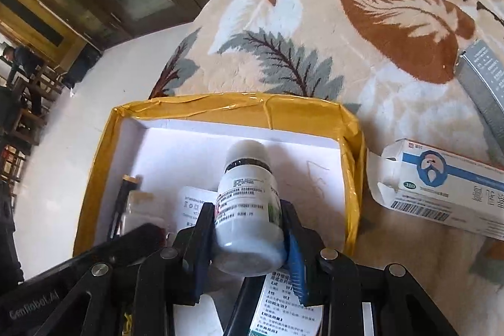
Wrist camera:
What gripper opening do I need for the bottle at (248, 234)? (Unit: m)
approx. 0.031 metres

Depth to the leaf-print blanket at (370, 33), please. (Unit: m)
approx. 0.149 metres

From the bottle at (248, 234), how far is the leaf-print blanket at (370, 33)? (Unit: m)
approx. 0.172 metres

